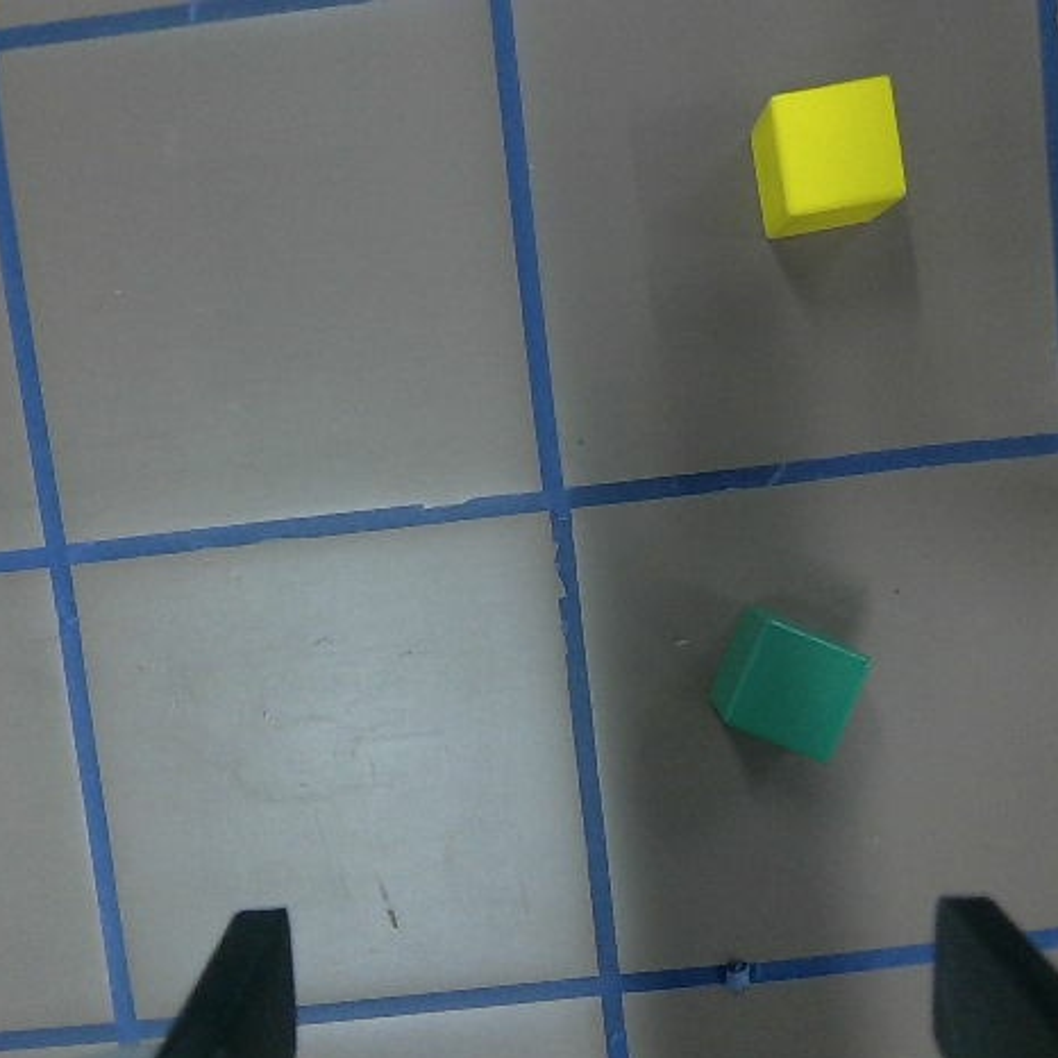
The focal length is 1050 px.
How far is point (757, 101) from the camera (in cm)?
48.3
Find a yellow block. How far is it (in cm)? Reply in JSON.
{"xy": [827, 141], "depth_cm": 43.5}
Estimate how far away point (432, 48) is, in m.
0.48
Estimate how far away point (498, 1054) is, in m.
0.53
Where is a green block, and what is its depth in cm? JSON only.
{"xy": [786, 686], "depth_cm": 45.6}
